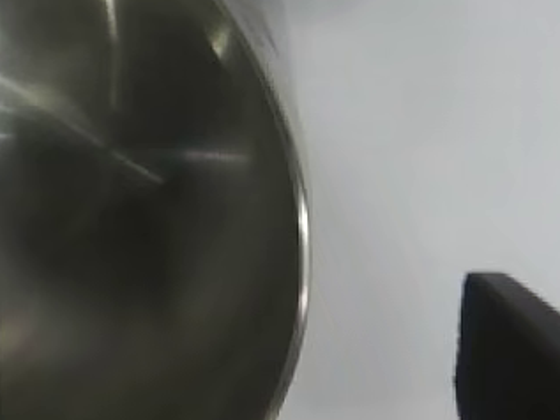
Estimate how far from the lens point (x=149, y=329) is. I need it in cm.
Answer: 32.3
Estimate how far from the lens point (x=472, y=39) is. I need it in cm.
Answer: 29.2
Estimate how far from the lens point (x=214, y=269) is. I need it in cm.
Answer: 31.9
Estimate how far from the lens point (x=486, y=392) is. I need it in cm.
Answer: 11.6
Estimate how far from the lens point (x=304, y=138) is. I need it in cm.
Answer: 31.2
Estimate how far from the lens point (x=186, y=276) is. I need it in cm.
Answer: 32.3
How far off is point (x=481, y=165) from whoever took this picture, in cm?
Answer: 29.9
